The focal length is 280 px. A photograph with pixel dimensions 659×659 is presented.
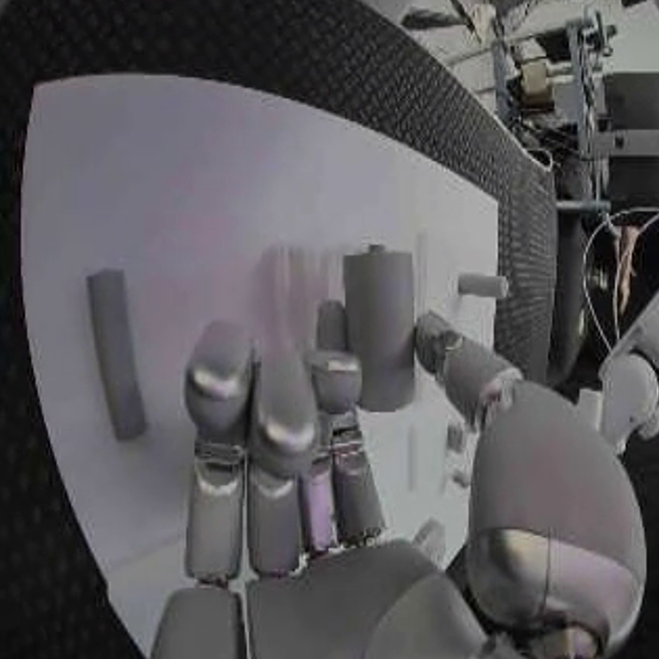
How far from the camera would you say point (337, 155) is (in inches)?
6.30

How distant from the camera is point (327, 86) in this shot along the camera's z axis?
15.2 centimetres

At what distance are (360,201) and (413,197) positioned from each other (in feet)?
0.17

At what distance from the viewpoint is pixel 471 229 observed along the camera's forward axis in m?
0.25

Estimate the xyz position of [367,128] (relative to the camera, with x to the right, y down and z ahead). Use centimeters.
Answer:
(2.0, -10.7, 17.0)

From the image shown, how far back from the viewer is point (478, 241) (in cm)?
26.3

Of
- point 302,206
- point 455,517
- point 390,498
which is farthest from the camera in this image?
point 455,517

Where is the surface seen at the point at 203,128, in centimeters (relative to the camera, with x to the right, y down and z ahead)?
(-6.1, -7.6, 11.8)

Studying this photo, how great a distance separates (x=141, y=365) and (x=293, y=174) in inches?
4.11

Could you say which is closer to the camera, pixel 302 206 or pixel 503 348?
pixel 302 206

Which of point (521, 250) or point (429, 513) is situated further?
point (521, 250)

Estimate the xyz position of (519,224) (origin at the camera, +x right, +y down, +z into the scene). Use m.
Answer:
(0.269, -0.133, 0.341)

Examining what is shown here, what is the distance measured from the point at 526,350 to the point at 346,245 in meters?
0.40

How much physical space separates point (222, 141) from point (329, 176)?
0.06m

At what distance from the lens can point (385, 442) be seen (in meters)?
0.20

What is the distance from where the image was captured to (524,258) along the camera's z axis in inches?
14.12

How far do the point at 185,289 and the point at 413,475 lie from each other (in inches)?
8.19

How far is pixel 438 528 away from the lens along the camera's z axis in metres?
0.25

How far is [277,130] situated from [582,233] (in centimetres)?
136.4

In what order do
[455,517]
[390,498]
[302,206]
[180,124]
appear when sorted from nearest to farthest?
[180,124] → [302,206] → [390,498] → [455,517]

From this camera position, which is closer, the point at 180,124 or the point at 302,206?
the point at 180,124

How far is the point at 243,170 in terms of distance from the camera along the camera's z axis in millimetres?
131

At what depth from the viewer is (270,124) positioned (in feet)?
0.45
